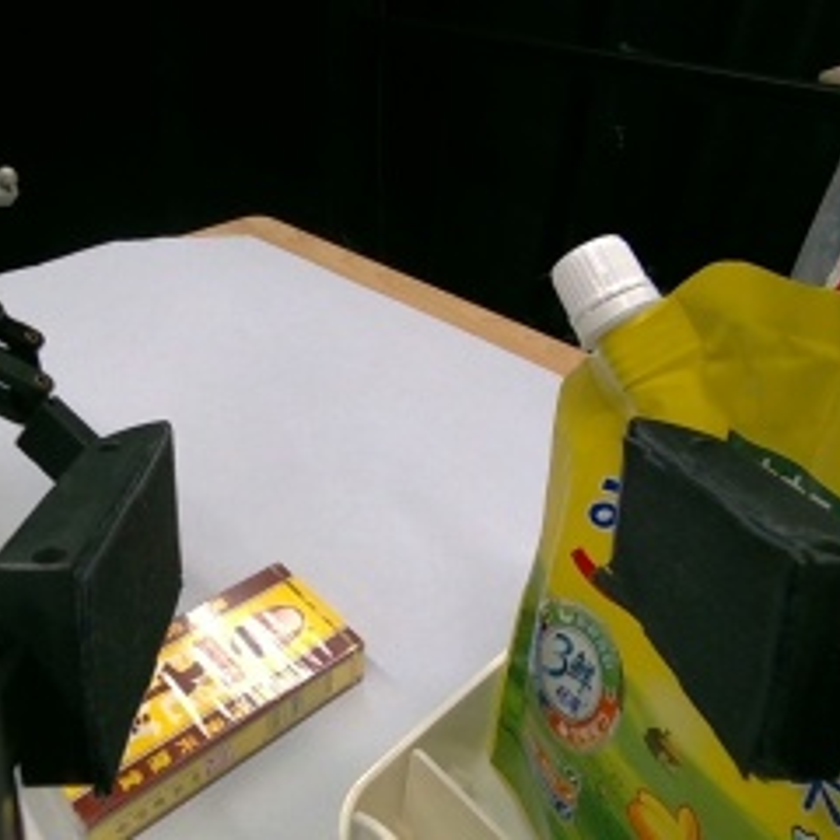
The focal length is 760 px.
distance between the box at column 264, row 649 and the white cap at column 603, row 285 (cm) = 19.5
